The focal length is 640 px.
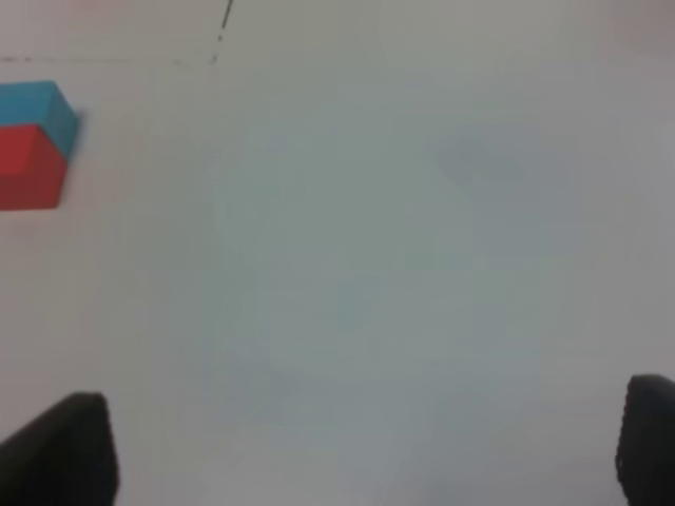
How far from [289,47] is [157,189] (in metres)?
0.160

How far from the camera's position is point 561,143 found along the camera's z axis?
0.446m

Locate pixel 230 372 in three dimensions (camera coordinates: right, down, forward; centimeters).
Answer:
(-6.3, 6.9, 37.2)

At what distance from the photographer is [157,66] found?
0.506 meters

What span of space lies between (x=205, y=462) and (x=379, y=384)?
0.103m

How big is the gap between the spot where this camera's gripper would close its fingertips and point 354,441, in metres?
0.239

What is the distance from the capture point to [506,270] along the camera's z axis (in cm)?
39.7

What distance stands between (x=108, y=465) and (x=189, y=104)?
40.3 centimetres

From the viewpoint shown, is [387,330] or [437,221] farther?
[437,221]

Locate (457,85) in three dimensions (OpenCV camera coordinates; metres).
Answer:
(0.087, -0.125, 0.479)

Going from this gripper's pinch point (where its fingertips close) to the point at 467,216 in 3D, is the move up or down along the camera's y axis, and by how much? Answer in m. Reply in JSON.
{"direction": "up", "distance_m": 0.054}

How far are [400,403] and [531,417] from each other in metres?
0.070

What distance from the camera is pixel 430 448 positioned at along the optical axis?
344mm

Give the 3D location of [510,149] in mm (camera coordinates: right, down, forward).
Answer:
(118, -72, 446)

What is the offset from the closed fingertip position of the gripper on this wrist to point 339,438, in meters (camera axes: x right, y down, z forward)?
(-0.003, 0.070, 0.229)

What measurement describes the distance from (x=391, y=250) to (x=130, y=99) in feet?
0.779

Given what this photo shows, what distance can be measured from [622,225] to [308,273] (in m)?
0.201

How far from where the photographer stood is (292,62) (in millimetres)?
501

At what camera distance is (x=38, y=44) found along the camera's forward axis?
1.726 ft

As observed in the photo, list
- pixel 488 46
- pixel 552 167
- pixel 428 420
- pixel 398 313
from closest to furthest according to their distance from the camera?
pixel 428 420 < pixel 398 313 < pixel 552 167 < pixel 488 46

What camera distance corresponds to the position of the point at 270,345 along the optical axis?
1.244ft

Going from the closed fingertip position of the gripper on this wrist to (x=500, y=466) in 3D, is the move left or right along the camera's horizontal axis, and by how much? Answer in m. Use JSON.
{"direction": "right", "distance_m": 0.081}

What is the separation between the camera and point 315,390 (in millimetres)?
363

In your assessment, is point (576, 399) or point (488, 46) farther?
point (488, 46)

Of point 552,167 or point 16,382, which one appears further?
point 552,167

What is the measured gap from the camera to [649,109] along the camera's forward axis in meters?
0.458

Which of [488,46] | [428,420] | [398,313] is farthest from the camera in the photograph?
[488,46]
